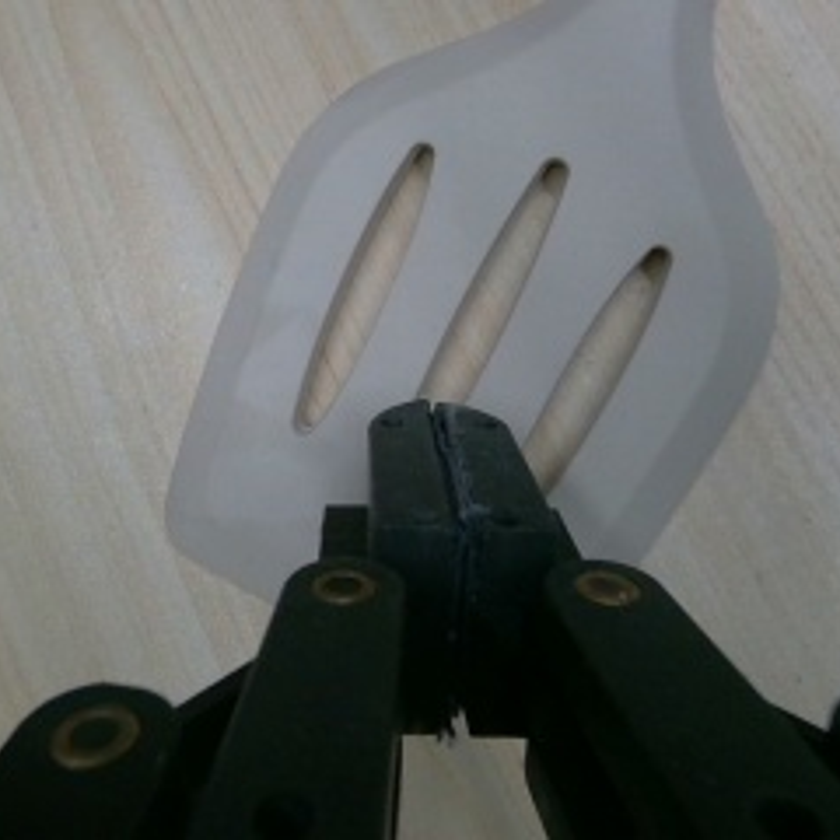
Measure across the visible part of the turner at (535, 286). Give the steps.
Physical span: about 8.5 cm
Endpoints: (226, 317), (776, 263)
Span in pixels = sqrt((776 - 226)^2 + (317 - 263)^2) = 553 px
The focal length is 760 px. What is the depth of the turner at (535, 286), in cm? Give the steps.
Depth = focal length * physical span / span in pixels = 760 * 8.5 / 553 = 11.7 cm
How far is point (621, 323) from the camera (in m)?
0.117
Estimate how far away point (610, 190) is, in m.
0.118
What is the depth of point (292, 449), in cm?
11.8
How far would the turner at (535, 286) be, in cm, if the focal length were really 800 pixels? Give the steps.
Depth = focal length * physical span / span in pixels = 800 * 8.5 / 553 = 12.3 cm
